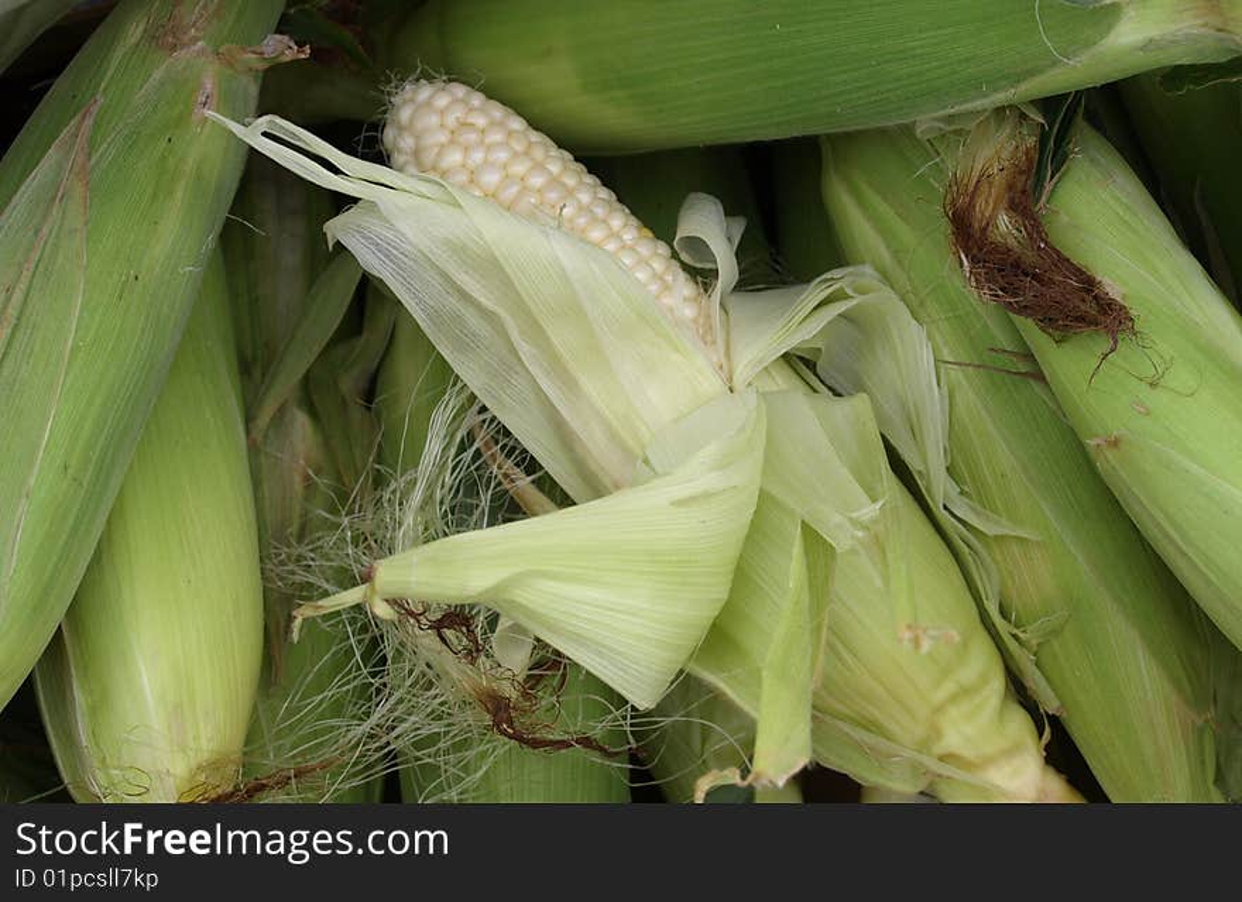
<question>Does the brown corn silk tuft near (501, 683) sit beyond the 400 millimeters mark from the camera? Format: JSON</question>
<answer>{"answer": true}</answer>
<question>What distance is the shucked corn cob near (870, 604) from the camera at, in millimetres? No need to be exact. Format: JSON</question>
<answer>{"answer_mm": 540}</answer>
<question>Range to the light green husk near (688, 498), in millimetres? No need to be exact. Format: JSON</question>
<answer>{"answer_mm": 517}</answer>
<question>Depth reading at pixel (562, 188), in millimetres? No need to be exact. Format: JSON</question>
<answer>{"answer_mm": 577}</answer>
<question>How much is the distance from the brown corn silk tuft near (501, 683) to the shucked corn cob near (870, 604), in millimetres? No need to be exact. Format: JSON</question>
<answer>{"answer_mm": 105}</answer>
